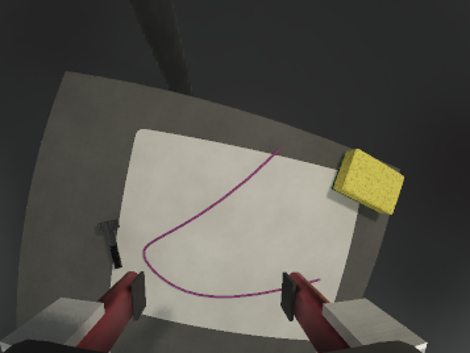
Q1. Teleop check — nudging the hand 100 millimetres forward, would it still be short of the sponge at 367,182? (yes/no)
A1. Yes.

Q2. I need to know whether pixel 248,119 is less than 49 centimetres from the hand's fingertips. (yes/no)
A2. Yes.

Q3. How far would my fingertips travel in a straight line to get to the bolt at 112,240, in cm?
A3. 23.4 centimetres.

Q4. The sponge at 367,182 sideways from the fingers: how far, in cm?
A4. 20.4 centimetres right.

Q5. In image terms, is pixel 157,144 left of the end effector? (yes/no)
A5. Yes.

